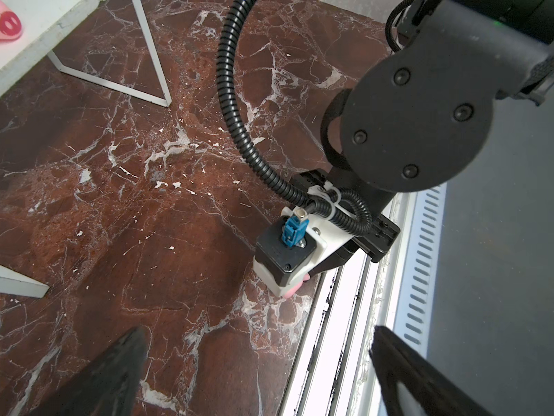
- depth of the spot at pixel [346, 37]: 19.1 inches
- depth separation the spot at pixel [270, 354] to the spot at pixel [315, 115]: 5.6 inches
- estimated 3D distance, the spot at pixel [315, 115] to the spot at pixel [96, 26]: 17.4 inches
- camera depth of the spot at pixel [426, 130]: 4.1 inches
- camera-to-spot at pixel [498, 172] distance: 15.4 inches
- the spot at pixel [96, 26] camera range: 16.2 inches
